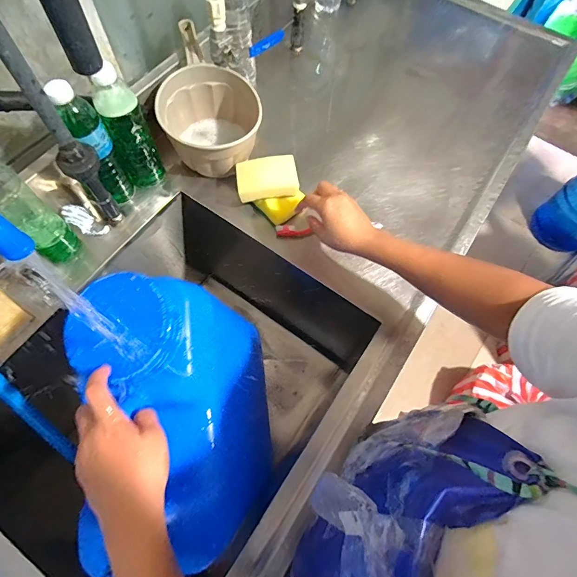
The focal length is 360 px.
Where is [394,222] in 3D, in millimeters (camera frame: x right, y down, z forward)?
(195, -122, 671)

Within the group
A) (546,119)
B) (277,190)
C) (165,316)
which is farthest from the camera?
(546,119)

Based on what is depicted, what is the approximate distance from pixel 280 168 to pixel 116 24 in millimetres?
366

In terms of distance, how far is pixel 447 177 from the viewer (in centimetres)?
72.4

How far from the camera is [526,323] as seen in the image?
322 mm

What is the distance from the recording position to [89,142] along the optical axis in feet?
1.71

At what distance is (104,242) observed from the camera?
634mm

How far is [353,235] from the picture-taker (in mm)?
513

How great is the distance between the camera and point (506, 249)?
1650 mm

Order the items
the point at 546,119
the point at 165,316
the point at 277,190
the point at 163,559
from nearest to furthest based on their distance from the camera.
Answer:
1. the point at 163,559
2. the point at 165,316
3. the point at 277,190
4. the point at 546,119

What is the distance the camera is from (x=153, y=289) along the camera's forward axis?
39.3cm

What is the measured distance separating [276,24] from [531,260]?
4.762ft

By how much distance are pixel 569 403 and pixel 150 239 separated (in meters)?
0.64

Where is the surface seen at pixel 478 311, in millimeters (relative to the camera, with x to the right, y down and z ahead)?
(234, 28, 448)

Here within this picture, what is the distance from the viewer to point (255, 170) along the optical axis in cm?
62.4

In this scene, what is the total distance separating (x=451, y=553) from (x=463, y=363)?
1370mm

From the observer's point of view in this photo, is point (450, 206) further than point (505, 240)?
No

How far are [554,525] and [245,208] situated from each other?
0.57 meters

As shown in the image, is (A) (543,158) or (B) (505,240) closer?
(B) (505,240)

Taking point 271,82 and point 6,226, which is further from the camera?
point 271,82

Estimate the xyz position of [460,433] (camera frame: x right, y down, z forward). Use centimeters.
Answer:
(13.2, 11.1, 27.9)

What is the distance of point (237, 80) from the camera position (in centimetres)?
64.0

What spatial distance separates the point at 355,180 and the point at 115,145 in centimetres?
41.8
